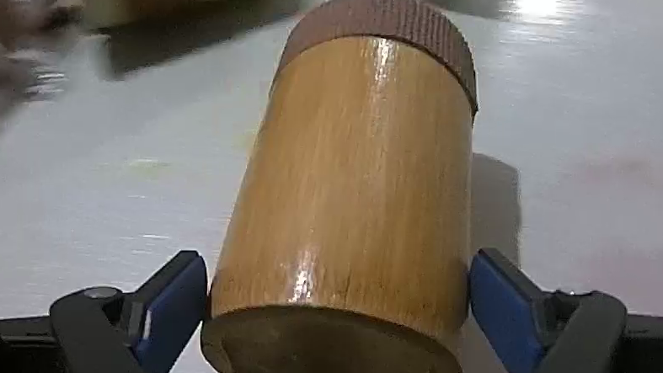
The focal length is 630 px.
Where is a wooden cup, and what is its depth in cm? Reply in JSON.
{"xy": [338, 297], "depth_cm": 12.0}
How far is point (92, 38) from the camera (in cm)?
34.7
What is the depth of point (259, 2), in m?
0.346
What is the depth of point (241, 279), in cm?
12.9
